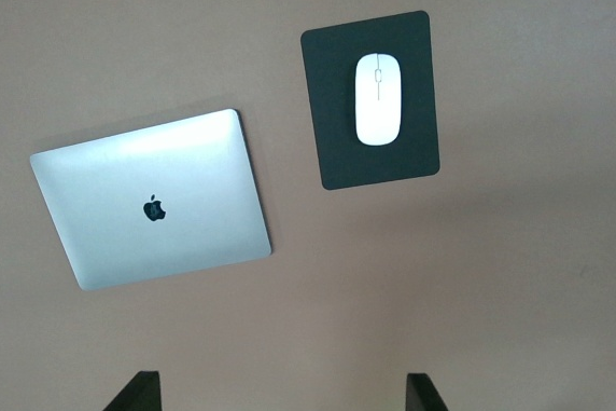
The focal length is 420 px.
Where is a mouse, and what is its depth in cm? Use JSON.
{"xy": [378, 74], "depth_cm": 52.4}
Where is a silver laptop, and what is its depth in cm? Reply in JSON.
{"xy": [153, 202], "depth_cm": 59.5}
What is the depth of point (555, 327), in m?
0.65
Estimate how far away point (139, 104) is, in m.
0.56
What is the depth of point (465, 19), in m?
0.53
